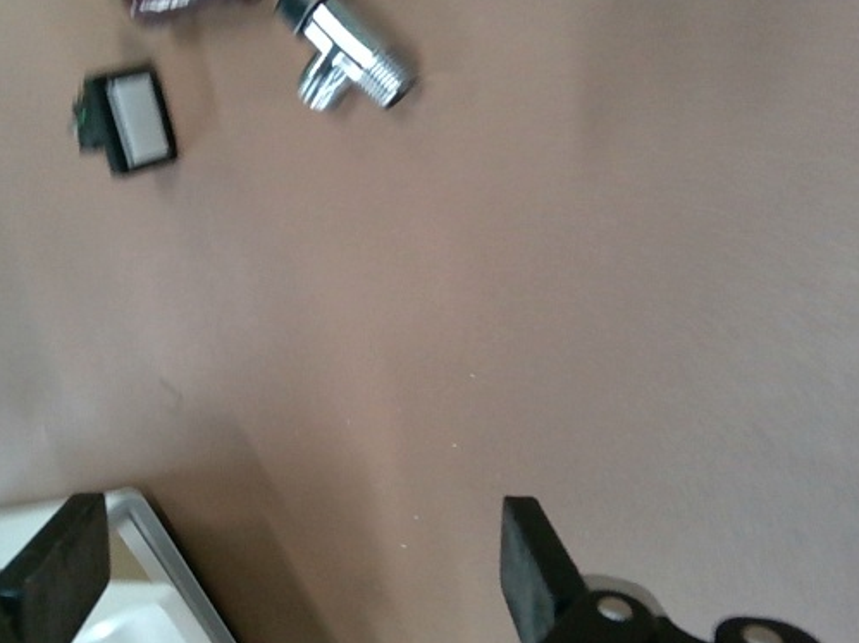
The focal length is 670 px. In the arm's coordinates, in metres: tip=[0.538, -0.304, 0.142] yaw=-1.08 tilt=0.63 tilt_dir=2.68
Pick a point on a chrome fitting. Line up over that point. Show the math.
Chrome fitting: pixel (345, 42)
Where the gripper would land: (498, 299)
Offset right in the image ≈ -0.059 m
Offset up in the image ≈ 0.101 m
Image right, in the arm's axes = (cos(yaw), sin(yaw)) = (cos(-1.08), sin(-1.08)) = (0.471, -0.882)
Image up, in the arm's axes = (-sin(yaw), cos(yaw)) = (0.882, 0.471)
Move = offset right × image right + offset up × image up = -0.059 × (0.471, -0.882) + 0.101 × (0.882, 0.471) = (0.061, 0.100) m
New position = tip + move = (0.538, -0.304) + (0.061, 0.100) = (0.599, -0.204) m
Length of the move = √(0.061² + 0.100²) = 0.117 m
Already lined up (within 0.02 m)? 0.117 ≥ 0.02, so no
